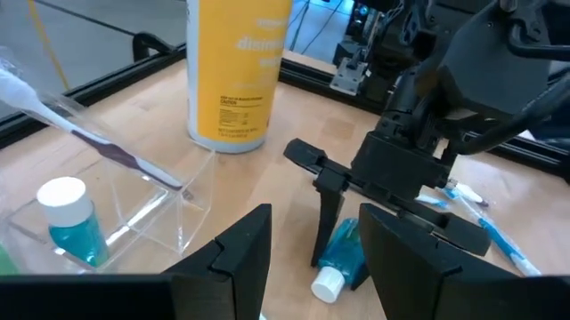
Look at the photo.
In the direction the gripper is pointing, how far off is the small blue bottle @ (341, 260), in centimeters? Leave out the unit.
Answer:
11.1
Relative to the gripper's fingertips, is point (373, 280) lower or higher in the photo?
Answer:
lower
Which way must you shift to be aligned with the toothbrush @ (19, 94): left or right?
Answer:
left
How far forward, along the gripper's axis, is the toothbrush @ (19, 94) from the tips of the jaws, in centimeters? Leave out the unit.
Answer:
5.4
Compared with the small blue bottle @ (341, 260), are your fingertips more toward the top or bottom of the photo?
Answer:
top
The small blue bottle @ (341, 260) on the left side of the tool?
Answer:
no
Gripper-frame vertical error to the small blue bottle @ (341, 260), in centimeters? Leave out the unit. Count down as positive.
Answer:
11.1
